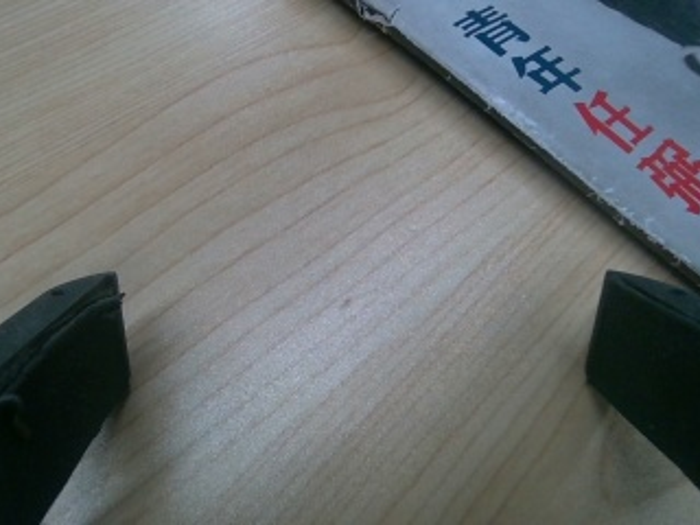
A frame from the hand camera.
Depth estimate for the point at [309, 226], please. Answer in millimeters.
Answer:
111 mm
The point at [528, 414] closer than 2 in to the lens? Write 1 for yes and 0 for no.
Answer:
0
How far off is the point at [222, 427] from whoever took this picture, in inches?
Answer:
3.6 in
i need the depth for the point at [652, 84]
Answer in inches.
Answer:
5.2 in
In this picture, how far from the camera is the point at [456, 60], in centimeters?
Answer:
12.8 cm
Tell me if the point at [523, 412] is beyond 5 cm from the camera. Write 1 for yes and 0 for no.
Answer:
1
